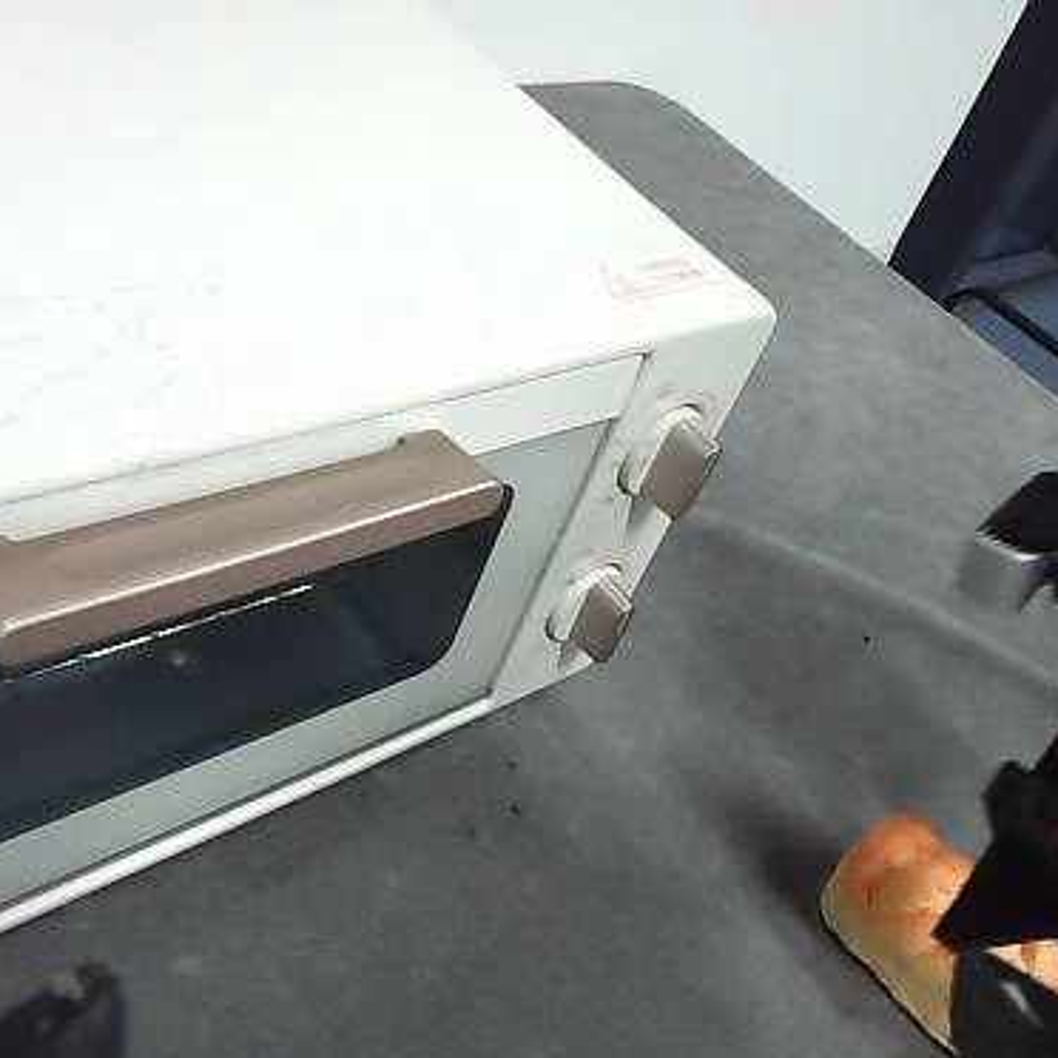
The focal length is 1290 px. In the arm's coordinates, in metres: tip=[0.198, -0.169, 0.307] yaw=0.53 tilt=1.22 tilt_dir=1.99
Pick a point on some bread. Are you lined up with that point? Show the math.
Bread: at (897, 883)
Going straight down, the gripper lands: below the image
Error right in the image ≈ 0.211 m
Error up in the image ≈ 0.252 m
Image right, in the arm's axes = (cos(yaw), sin(yaw)) = (cos(0.53), sin(0.53)) = (0.863, 0.506)
Image up, in the arm's axes = (-sin(yaw), cos(yaw)) = (-0.506, 0.863)
Move = error right × image right + error up × image up = 0.211 × (0.863, 0.506) + 0.252 × (-0.506, 0.863) = (0.055, 0.324) m
Target = tip + move = (0.198, -0.169) + (0.055, 0.324) = (0.253, 0.155) m
Distance to move = √(0.055² + 0.324²) = 0.329 m
Lined up (within 0.02 m)? 0.329 ≥ 0.02, so no
